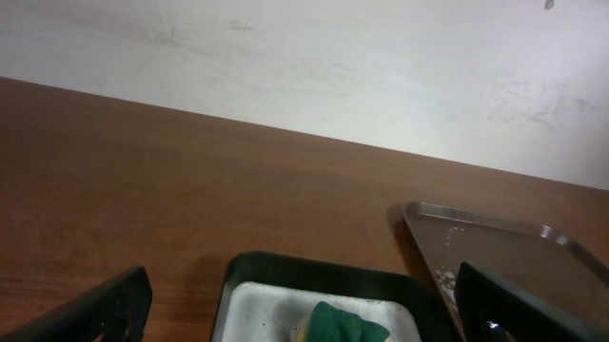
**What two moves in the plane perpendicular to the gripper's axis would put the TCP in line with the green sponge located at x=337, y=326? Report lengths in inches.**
1.0 right, 5.4 down

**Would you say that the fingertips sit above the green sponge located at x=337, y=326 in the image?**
yes

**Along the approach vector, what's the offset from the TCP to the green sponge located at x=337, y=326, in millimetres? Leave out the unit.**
87

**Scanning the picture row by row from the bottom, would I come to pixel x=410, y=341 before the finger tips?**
yes

